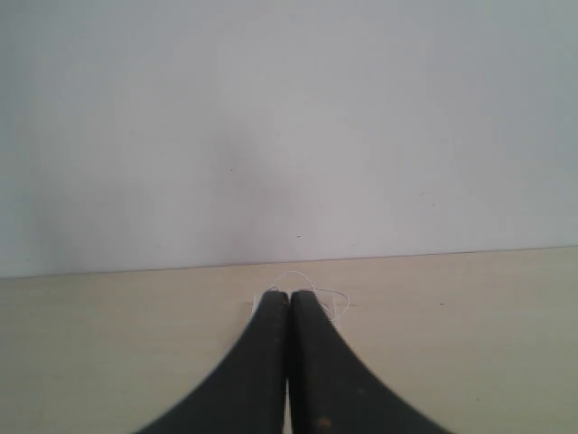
How much distance separates the camera from the spot at pixel (564,51)?
(A) 0.400 m
(B) 0.567 m
Answer: B
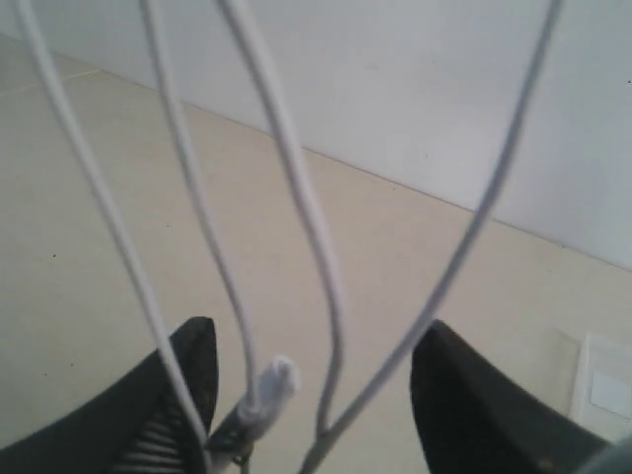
How much distance separates the camera from the spot at pixel (203,147)?
(A) 0.636 m
(B) 0.304 m
Answer: A
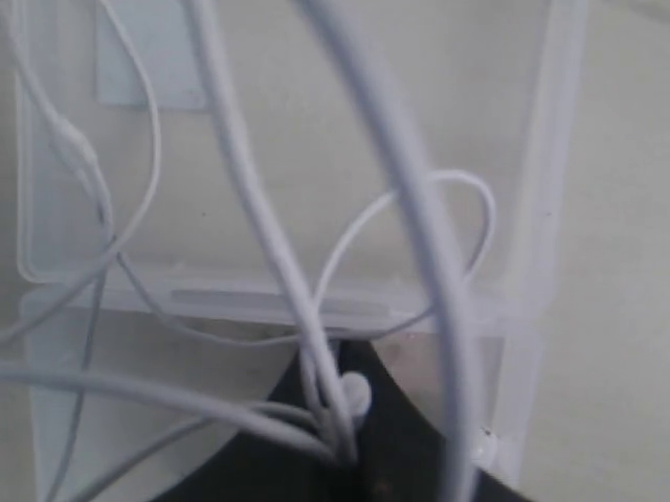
How much distance separates the camera from the spot at pixel (404,139)?
(A) 0.063 m
(B) 0.117 m
Answer: B
